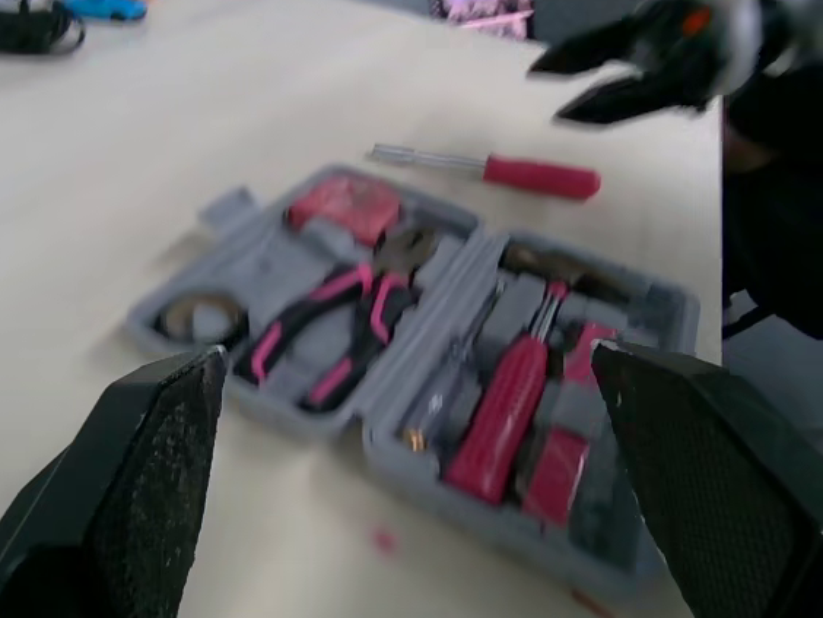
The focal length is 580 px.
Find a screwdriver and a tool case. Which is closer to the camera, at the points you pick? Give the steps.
Screwdriver: at (555, 180), depth ≈ 42.5 cm
Tool case: at (266, 262), depth ≈ 32.5 cm
Compare the depths: 32.5 < 42.5
Closer to the camera: tool case
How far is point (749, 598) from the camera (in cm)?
6.4
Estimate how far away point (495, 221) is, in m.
0.399
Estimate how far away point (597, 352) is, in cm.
10.6
